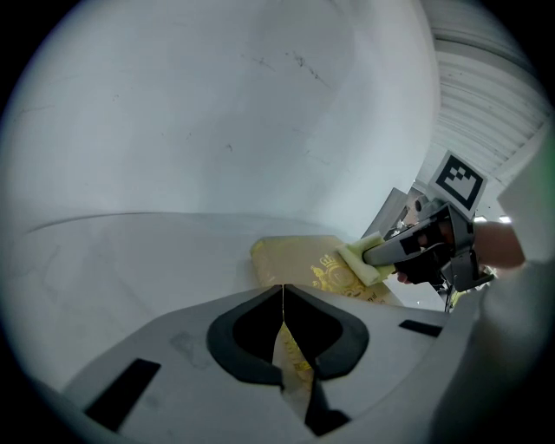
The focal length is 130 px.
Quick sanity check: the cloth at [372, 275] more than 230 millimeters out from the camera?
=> no
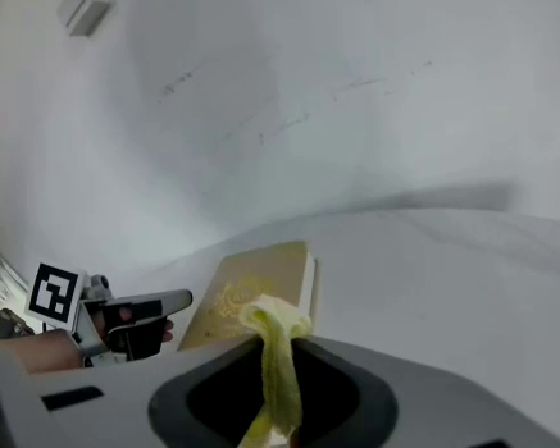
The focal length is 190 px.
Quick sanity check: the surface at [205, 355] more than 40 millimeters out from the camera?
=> yes
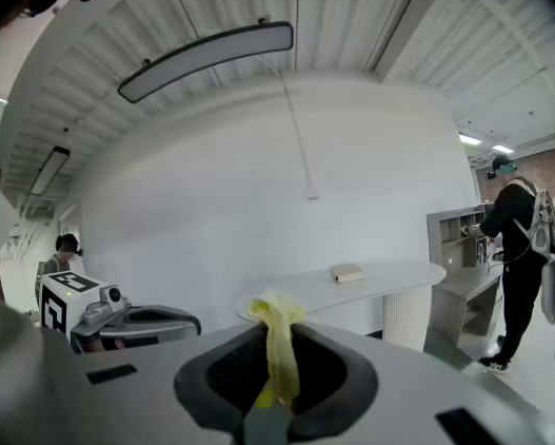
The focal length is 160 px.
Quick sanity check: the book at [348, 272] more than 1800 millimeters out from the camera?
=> no
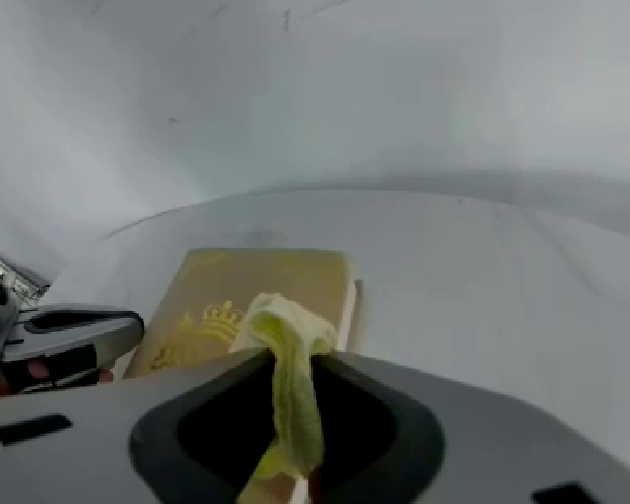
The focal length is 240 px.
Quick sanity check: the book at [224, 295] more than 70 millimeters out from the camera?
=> yes
